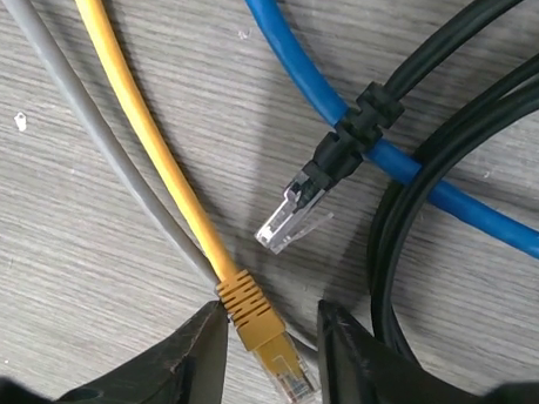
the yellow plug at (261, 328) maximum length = 0.045 metres.
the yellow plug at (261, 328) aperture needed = 0.012 metres.
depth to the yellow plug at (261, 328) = 0.137 metres.
